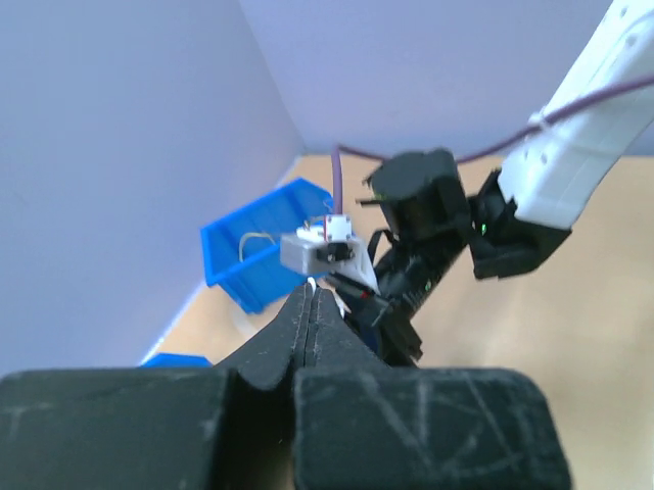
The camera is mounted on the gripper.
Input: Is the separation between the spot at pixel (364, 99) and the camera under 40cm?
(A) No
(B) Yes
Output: (A)
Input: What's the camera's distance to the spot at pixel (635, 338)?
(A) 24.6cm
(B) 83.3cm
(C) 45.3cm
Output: (C)
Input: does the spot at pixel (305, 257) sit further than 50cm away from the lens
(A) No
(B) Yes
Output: (A)
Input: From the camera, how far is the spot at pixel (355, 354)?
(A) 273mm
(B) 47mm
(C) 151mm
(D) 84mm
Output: (D)
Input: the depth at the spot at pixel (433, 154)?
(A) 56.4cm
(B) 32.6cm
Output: (B)
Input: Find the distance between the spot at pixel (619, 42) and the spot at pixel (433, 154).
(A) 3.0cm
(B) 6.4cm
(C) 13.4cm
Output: (C)
